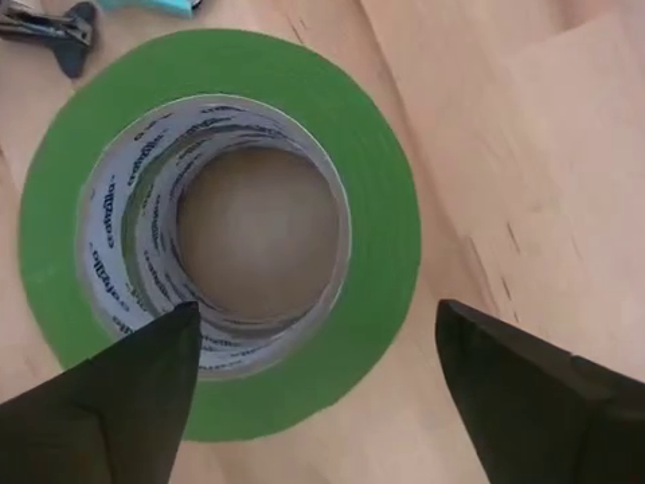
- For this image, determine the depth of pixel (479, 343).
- around 9.1 centimetres
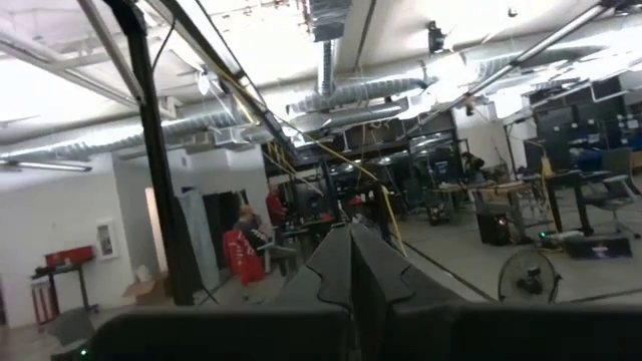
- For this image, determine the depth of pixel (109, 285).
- around 464.9 centimetres
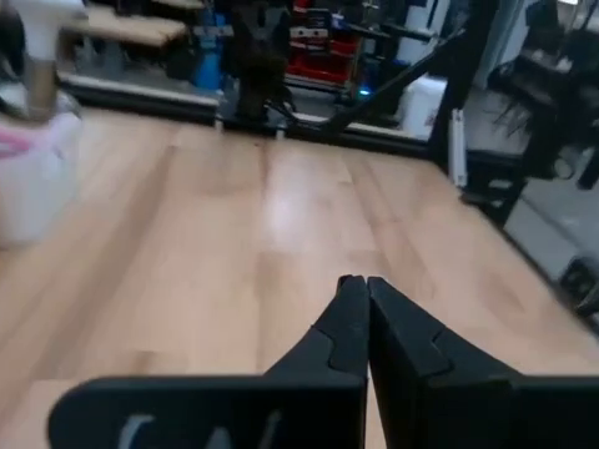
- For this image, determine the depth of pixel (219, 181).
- around 53.0 centimetres
